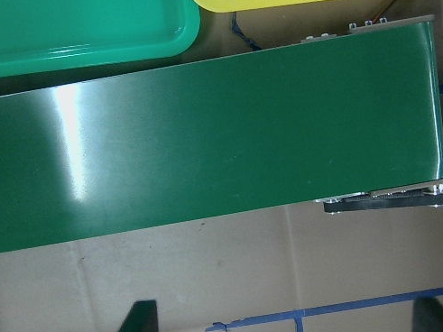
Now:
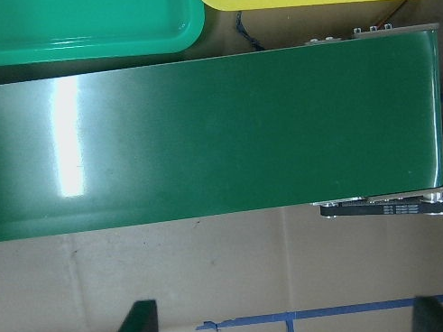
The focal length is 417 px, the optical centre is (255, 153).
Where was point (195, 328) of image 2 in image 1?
[204, 330]
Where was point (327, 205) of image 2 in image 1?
[330, 201]
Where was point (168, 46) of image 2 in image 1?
[165, 50]
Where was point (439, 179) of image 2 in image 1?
[441, 171]
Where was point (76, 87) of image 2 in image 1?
[76, 94]
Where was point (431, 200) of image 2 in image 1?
[434, 192]
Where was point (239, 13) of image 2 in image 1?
[234, 14]
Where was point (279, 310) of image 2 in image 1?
[287, 309]
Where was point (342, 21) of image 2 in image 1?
[337, 17]
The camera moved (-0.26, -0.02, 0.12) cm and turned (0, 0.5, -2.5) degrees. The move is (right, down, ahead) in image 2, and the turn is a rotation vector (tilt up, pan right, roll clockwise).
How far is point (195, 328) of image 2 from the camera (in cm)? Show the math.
Same point in image 1: (204, 330)
Lens distortion: small
With the camera's turn undone = (204, 330) rotated by (0, -0.5, 2.5) degrees = (193, 328)
Parallax in x = 193 - 195 = -2 px, too small to triangulate
Depth ≈ 50.4 cm
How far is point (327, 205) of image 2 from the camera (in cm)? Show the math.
Same point in image 1: (330, 201)
Lens distortion: small
With the camera's turn undone = (330, 201) rotated by (0, -0.5, 2.5) degrees = (324, 204)
Parallax in x = 324 - 327 = -3 px, too small to triangulate
Depth ≈ 43.8 cm
